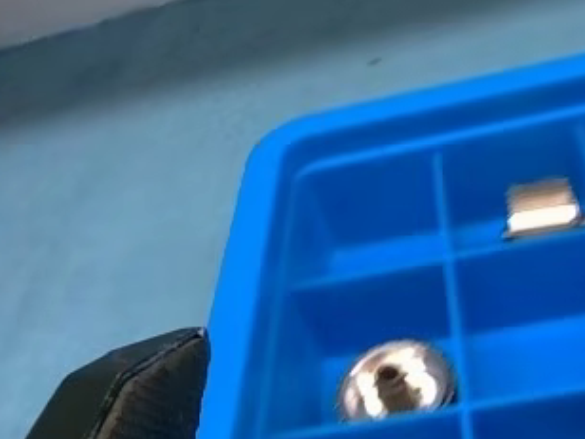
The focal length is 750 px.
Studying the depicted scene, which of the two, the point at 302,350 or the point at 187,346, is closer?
the point at 187,346

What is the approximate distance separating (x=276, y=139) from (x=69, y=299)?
16.1 centimetres

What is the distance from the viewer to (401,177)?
29.0 centimetres

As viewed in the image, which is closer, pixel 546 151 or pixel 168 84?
pixel 546 151

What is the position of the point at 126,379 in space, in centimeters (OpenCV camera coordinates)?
(-1.7, 1.7, 8.0)

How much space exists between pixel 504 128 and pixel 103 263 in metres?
0.230

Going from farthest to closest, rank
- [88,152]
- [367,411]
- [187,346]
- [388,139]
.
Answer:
[88,152] > [388,139] > [367,411] > [187,346]

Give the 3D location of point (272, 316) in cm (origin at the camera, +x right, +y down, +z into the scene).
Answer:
(-0.6, 3.1, 24.2)

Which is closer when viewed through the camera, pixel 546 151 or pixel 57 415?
pixel 57 415

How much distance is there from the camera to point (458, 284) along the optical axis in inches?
9.69

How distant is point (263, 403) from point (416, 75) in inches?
10.98

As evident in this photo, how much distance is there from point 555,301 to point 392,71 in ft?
0.799

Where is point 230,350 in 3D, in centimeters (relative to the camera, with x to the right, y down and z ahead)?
(-1.7, 3.8, 22.2)

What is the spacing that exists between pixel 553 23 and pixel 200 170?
226 millimetres

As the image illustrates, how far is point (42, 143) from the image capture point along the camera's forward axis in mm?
539

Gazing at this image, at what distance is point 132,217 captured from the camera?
16.98 inches

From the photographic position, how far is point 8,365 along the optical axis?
0.375m

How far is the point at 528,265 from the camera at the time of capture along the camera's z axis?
9.44 inches

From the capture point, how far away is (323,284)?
254 mm

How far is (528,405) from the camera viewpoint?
198mm

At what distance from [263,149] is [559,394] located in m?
0.153

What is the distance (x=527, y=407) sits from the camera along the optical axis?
0.198 m

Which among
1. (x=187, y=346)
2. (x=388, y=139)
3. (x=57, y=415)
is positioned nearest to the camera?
(x=57, y=415)
